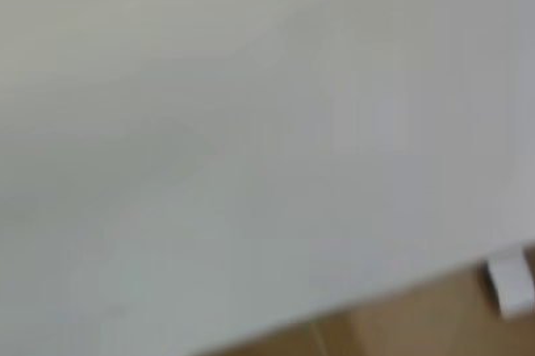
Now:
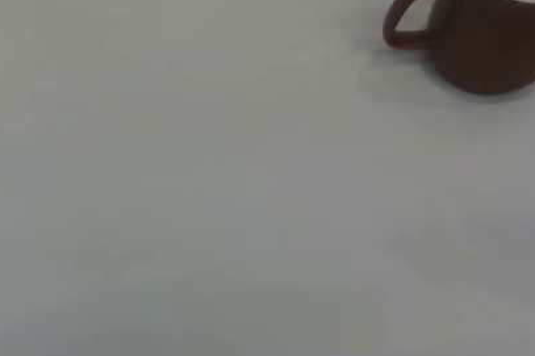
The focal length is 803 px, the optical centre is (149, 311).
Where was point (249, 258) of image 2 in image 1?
[108, 91]
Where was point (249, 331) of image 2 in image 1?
[119, 178]
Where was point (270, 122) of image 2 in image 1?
out of view
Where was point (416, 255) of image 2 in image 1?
[289, 65]
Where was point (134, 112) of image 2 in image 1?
out of view
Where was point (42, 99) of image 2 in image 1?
out of view
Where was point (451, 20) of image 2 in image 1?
out of view
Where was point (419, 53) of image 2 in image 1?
out of view
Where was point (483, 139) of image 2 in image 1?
out of view
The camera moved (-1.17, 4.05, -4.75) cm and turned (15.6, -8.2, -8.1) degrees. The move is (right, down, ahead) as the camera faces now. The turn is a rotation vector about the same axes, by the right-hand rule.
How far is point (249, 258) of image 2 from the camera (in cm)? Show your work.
In image 1: (108, 91)
Lens distortion: small
Without the rotation = (108, 91) rotated by (-15.6, 8.2, 8.1) degrees = (238, 319)
Disparity in y = 319 - 258 = 61 px
Pixels from centre = 319 - 311 = 8 px
Depth = (focal length × move down - pixels from centre × move ahead) / disparity = (803 × 4.05 - 8 × (-4.75)) / 61 = (3252.15 - (-38)) / 61 = 3290.15 / 61 = 53.9 cm
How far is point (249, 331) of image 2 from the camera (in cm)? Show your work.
In image 1: (119, 178)
Lens distortion: small
Without the rotation = (119, 178) rotated by (-15.6, 8.2, 8.1) degrees = (238, 403)
Disparity in y = 403 - 331 = 72 px
Pixels from centre = 403 - 311 = 92 px
Depth = (focal length × move down - pixels from centre × move ahead) / disparity = (803 × 4.05 - 92 × (-4.75)) / 72 = (3252.15 - (-437)) / 72 = 3689.15 / 72 = 51.2 cm
